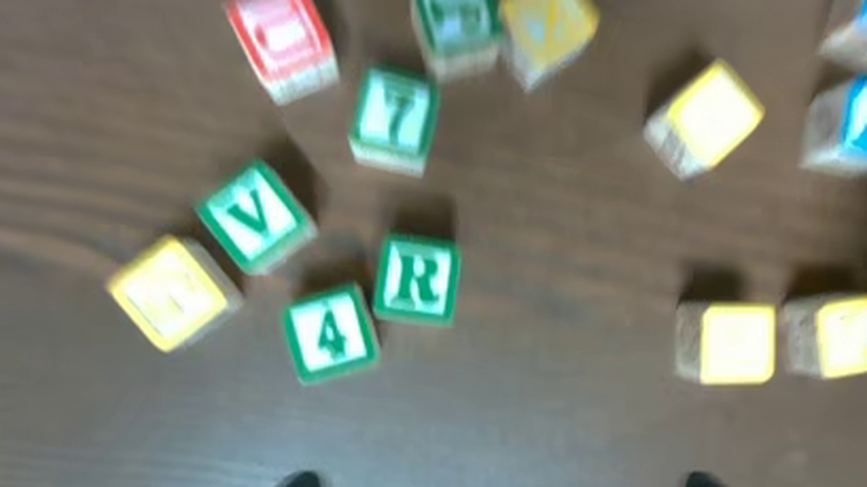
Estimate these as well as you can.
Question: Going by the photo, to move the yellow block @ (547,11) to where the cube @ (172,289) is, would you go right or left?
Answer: left

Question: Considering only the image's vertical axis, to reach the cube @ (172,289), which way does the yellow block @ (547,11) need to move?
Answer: down

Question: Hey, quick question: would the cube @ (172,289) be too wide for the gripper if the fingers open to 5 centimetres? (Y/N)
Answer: N

